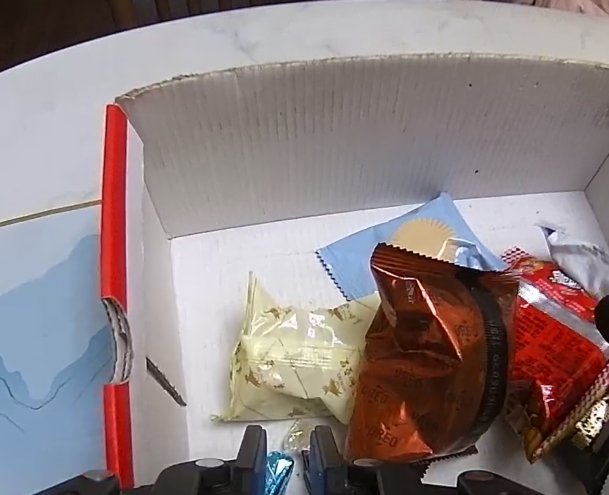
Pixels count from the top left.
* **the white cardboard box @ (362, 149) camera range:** 25.2 centimetres
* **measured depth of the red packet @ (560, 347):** 20.1 centimetres
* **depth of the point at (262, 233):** 28.6 centimetres
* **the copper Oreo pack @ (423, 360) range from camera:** 18.3 centimetres
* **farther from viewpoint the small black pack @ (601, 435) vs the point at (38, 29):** the point at (38, 29)
